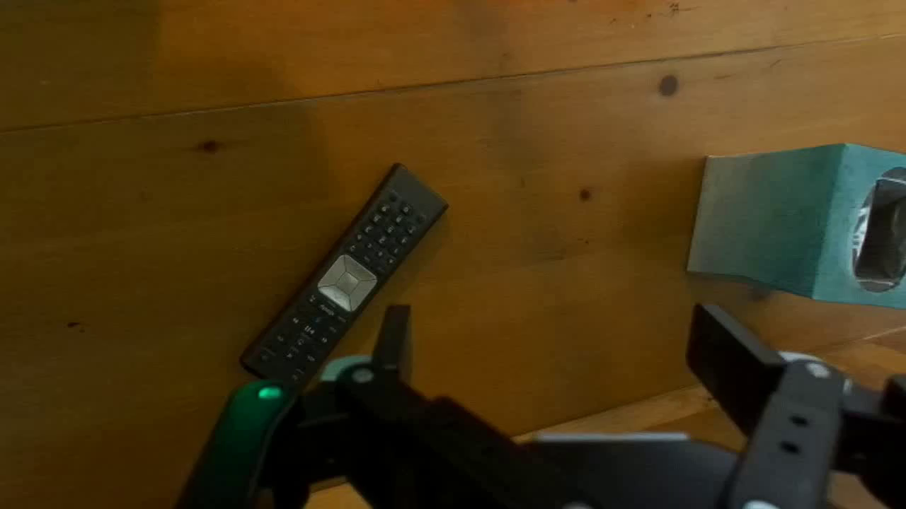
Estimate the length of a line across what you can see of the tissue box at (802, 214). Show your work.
True span ≈ 10.8 cm
Endpoints: (795, 293), (809, 148)
Apparent span = √((809 - 795)² + (293 - 148)²) = 146 px
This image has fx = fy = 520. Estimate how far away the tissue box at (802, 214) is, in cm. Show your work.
Distance = focal length × true span / apparent span = 520 × 10.8 / 146 = 38.5 cm
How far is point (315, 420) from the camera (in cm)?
11.0
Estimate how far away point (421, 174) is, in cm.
41.5
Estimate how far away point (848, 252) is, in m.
0.369
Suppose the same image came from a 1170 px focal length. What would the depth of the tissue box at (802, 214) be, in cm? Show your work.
Distance = focal length × true span / apparent span = 1170 × 10.8 / 146 = 86.5 cm
